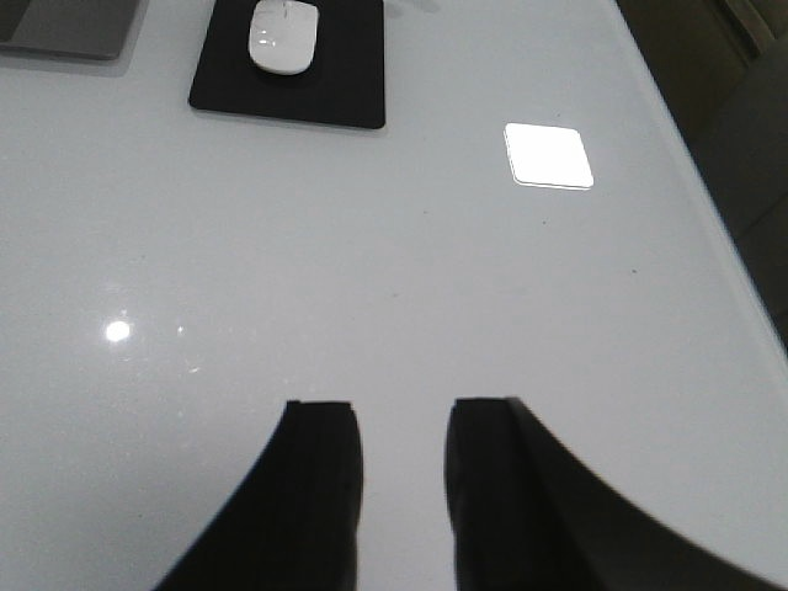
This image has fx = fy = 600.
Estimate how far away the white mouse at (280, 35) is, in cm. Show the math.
Physical size ≈ 5.6 cm
Opposite edges: (251, 31), (314, 41)
Apparent size = sqrt((314 - 251)^2 + (41 - 31)^2) = 64 px
Distance from the camera = focal length * physical size / apparent size = 600 * 5.6 / 64 = 52.5 cm
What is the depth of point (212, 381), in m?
0.37
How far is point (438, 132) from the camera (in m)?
0.53
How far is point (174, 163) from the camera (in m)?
0.46
